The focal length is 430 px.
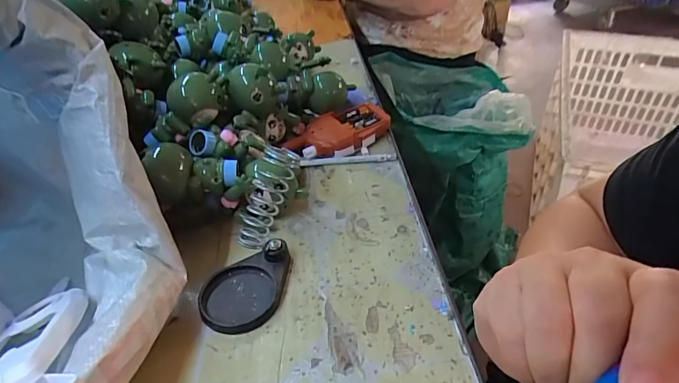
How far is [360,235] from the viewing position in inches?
16.71

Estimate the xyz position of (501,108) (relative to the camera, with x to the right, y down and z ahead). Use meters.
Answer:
(0.325, -0.165, 0.863)

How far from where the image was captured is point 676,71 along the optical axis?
56.44 inches

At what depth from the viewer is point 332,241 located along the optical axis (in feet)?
1.376

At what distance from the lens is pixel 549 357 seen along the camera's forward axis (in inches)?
6.40

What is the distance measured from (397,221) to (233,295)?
174 millimetres

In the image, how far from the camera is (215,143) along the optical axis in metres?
0.431

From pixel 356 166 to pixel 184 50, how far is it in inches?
10.91

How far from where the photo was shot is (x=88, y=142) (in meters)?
0.323

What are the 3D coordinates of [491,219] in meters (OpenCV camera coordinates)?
(0.350, 0.064, 0.990)

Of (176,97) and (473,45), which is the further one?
(473,45)

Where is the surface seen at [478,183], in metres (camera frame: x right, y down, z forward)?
(0.298, -0.017, 0.921)

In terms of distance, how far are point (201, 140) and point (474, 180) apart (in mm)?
644

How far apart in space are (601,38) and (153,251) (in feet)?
5.255

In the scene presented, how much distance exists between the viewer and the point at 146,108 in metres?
0.462

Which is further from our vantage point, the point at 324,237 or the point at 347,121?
the point at 347,121

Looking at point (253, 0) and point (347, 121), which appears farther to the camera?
point (253, 0)

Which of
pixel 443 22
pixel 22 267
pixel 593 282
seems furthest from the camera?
pixel 443 22

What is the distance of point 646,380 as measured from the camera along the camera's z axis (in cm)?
13.7

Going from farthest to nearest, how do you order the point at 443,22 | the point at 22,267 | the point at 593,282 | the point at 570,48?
the point at 570,48, the point at 443,22, the point at 22,267, the point at 593,282

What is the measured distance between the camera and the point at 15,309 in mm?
365

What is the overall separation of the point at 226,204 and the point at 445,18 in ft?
2.602

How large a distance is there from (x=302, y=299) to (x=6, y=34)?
293 mm
